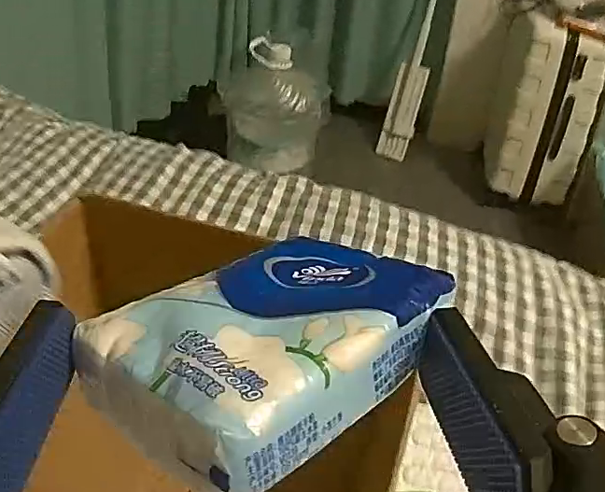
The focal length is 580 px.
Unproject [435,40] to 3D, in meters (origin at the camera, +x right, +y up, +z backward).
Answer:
(0.500, 0.736, -1.979)

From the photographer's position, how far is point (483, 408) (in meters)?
0.094

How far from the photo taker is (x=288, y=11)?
210.4cm

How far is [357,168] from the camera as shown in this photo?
1.957 metres

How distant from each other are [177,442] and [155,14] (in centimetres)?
183.6

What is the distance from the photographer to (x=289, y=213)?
502mm

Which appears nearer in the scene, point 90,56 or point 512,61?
point 90,56

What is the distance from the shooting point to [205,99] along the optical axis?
2.062 meters

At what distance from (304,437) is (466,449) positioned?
3.0 cm

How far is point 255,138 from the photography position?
1620 mm

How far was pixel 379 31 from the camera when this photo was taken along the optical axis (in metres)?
2.070

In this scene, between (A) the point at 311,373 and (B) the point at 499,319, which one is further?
(B) the point at 499,319

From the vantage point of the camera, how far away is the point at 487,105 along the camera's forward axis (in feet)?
6.638

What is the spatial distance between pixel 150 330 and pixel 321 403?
38 millimetres

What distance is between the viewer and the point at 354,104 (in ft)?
7.441

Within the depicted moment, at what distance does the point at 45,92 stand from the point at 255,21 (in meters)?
1.068

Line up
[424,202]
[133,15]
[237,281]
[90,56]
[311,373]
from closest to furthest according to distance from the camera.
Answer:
[311,373] → [237,281] → [90,56] → [133,15] → [424,202]

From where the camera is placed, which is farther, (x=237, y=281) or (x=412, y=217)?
(x=412, y=217)

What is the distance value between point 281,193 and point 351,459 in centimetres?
26.5

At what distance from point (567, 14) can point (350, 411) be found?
1709 millimetres

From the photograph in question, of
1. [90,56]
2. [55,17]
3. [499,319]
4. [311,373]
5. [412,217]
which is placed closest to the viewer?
[311,373]

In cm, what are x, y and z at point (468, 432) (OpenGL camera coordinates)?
(3.0, -3.5, -9.9)

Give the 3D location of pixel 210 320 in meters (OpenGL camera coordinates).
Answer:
(-0.018, -0.015, -0.115)
